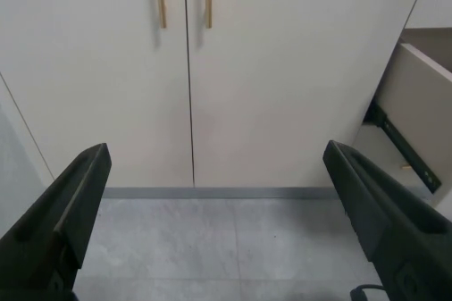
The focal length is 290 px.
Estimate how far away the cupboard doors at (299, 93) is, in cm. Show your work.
Actual size ≈ 40.6 cm
Edge pixels: (190, 93), (372, 93)
Size in pixels = 372 - 190 = 182 px
Distance from the camera = focal length × actual size / size in pixels = 290 × 40.6 / 182 = 64.7 cm
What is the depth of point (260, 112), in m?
0.68
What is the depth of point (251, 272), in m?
0.78
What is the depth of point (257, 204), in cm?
96.7
